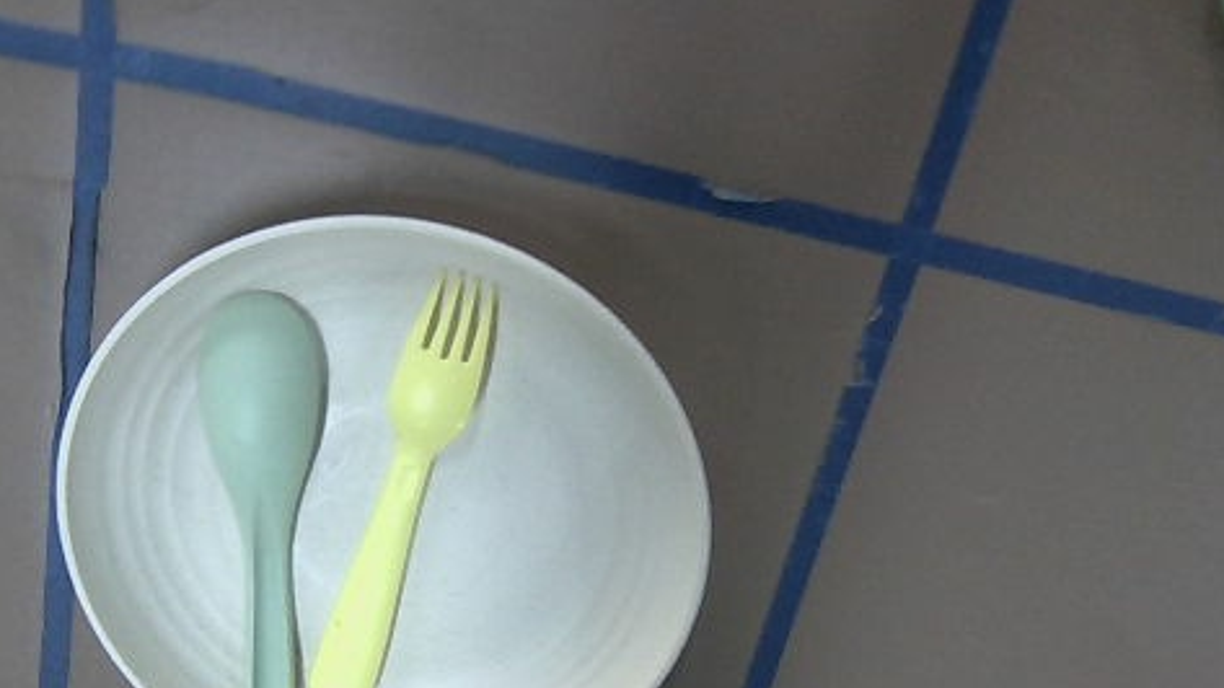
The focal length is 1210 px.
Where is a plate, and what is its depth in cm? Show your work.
Position in the image: (562, 539)
Opposite edges: (66, 432), (701, 590)
Span in the image = sqrt((701 - 66)**2 + (590 - 432)**2) = 654 px
True span ~ 19.9 cm
Distance = focal length * true span / span in the image = 1210 * 19.9 / 654 = 36.8 cm
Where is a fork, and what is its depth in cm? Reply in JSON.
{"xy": [446, 347], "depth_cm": 36.5}
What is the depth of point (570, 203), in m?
0.36
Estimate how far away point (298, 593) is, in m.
0.41
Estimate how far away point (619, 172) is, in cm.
35.4
